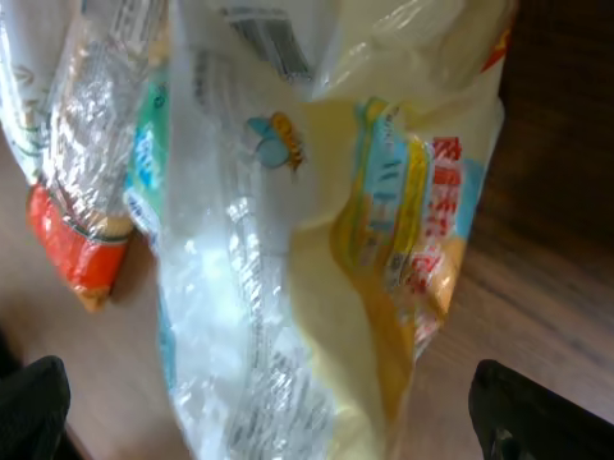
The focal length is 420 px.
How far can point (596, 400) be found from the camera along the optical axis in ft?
0.404

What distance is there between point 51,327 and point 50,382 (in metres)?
0.299

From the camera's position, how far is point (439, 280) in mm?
121

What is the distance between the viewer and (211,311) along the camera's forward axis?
9.5 centimetres

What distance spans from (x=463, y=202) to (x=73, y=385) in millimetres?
340

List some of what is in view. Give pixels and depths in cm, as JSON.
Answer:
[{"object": "bag", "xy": [375, 230], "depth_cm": 10.5}]

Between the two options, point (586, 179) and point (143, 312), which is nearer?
point (586, 179)

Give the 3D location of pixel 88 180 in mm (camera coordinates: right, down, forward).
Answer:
(-110, -25, 200)

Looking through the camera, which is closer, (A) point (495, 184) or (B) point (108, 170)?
(A) point (495, 184)

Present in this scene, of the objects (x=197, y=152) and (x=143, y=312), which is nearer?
(x=197, y=152)

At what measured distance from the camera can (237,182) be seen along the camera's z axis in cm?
8.4

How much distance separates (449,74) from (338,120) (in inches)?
1.24

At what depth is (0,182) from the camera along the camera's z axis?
0.348 meters

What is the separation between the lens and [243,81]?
0.083 m

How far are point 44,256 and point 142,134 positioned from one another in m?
0.216

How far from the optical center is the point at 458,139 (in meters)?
0.110

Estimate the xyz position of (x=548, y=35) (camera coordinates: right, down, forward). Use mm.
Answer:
(64, -52, 116)

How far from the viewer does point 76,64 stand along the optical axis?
0.183 metres
